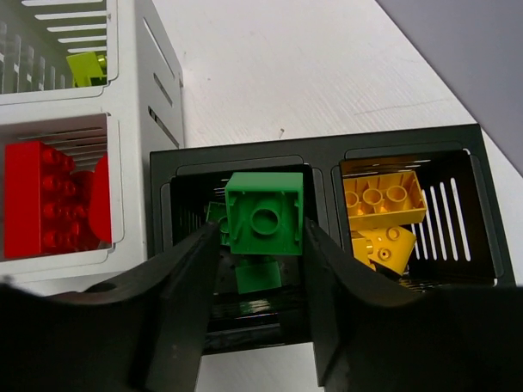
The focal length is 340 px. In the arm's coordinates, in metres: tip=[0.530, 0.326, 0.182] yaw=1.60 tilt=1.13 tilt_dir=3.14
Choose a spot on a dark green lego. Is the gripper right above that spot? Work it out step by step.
Dark green lego: at (264, 202)
Going straight down, the gripper lands at: (261, 228)
Error right in the picture ≈ 0.001 m
Error up in the picture ≈ 0.010 m
Picture right, in the arm's axes = (cos(yaw), sin(yaw)) = (cos(1.60), sin(1.60)) = (-0.029, 1.000)
Picture up, in the arm's axes = (-sin(yaw), cos(yaw)) = (-1.000, -0.029)
Move = error right * picture right + error up * picture up = 0.001 * (-0.029, 1.000) + 0.010 * (-1.000, -0.029) = (-0.010, 0.001) m
New position = tip + move = (0.530, 0.326) + (-0.010, 0.001) = (0.520, 0.327) m
Length of the move = sqrt((-0.010)^2 + 0.001^2) = 0.010 m
Lined up (within 0.02 m)? 0.010 < 0.02, so yes
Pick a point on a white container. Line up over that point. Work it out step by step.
White container: at (131, 117)
Going straight down, the gripper lands at: (261, 228)
Error right in the picture ≈ -0.072 m
Error up in the picture ≈ 0.062 m
Picture right, in the arm's axes = (cos(yaw), sin(yaw)) = (cos(1.60), sin(1.60)) = (-0.029, 1.000)
Picture up, in the arm's axes = (-sin(yaw), cos(yaw)) = (-1.000, -0.029)
Move = error right * picture right + error up * picture up = -0.072 * (-0.029, 1.000) + 0.062 * (-1.000, -0.029) = (-0.060, -0.074) m
New position = tip + move = (0.530, 0.326) + (-0.060, -0.074) = (0.470, 0.252) m
Length of the move = sqrt((-0.060)^2 + (-0.074)^2) = 0.095 m
Already lined up (within 0.02 m)? 0.095 >= 0.02, so no
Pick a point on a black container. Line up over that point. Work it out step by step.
Black container: at (190, 177)
Going straight down, the gripper lands at: (261, 228)
Error right in the picture ≈ -0.038 m
Error up in the picture ≈ 0.030 m
Picture right, in the arm's axes = (cos(yaw), sin(yaw)) = (cos(1.60), sin(1.60)) = (-0.029, 1.000)
Picture up, in the arm's axes = (-sin(yaw), cos(yaw)) = (-1.000, -0.029)
Move = error right * picture right + error up * picture up = -0.038 * (-0.029, 1.000) + 0.030 * (-1.000, -0.029) = (-0.029, -0.039) m
New position = tip + move = (0.530, 0.326) + (-0.029, -0.039) = (0.501, 0.287) m
Length of the move = sqrt((-0.029)^2 + (-0.039)^2) = 0.049 m
Already lined up (within 0.02 m)? 0.049 >= 0.02, so no
